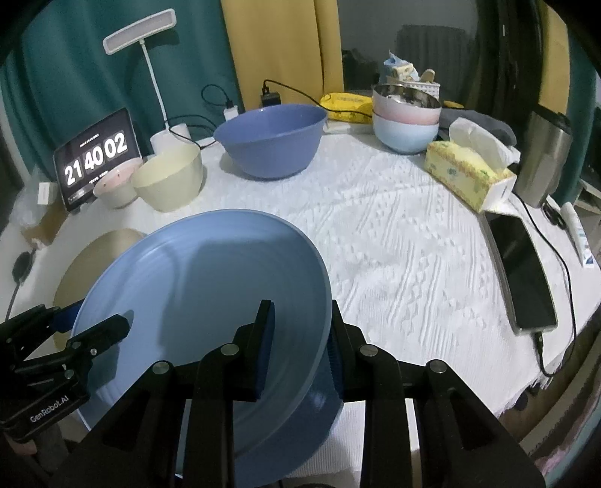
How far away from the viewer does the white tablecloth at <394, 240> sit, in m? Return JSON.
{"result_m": 0.225}
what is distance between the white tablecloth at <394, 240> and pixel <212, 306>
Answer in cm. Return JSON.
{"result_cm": 18.3}
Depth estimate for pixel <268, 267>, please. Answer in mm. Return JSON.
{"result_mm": 157}
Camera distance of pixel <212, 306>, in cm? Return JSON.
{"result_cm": 15.1}
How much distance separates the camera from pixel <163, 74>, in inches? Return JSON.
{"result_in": 13.0}
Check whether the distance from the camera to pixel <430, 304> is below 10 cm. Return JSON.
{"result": false}
